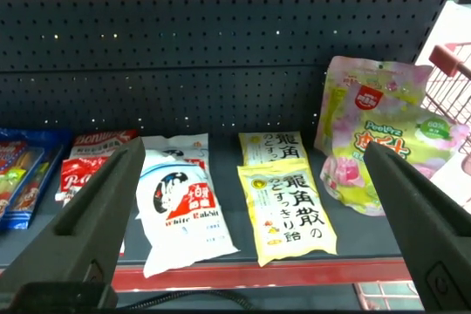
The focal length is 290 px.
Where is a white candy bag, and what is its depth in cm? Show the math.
Pixel: (180, 213)
Endpoints: (162, 159), (191, 264)
Apparent span = sqrt((191 - 162)^2 + (264 - 159)^2) = 109 px
Actual span ≈ 16.8 cm
Depth = focal length * actual span / apparent span = 290 * 16.8 / 109 = 44.7 cm
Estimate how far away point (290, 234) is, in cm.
43.6
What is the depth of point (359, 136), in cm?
43.7
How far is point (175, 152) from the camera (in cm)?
54.4
